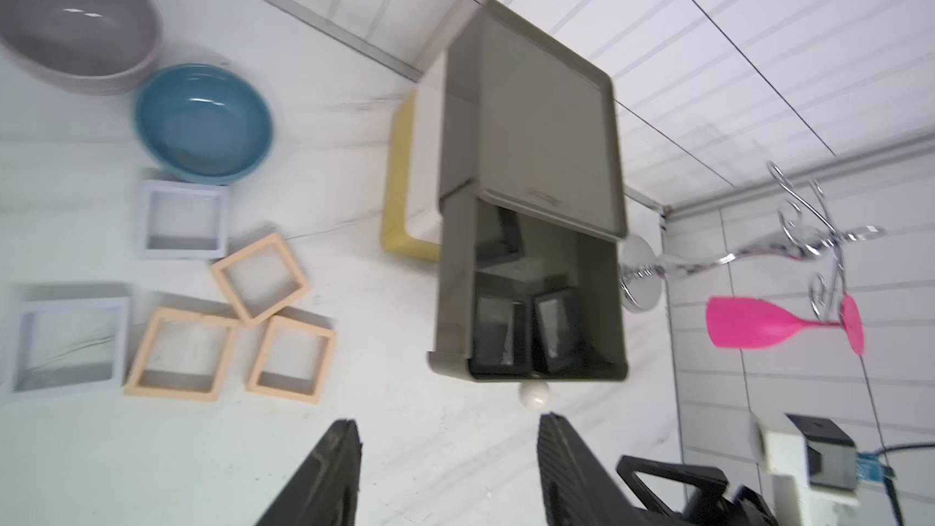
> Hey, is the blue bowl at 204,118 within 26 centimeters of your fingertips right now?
No.
